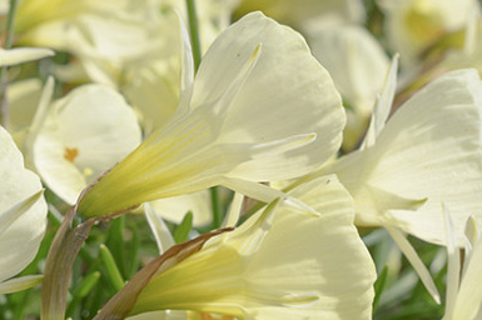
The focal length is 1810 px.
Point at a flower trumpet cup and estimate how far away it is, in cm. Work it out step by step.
Position in the image: (232, 123)
Edges: (84, 213), (322, 68)
Span in the image = sqrt((322 - 84)^2 + (213 - 68)^2) = 279 px
Physical span ≈ 3.8 cm
Distance from the camera = focal length * physical span / span in the image = 1810 * 3.8 / 279 = 24.7 cm
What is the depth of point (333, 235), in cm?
24.5
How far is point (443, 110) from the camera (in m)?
0.264
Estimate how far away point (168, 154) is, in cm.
25.1
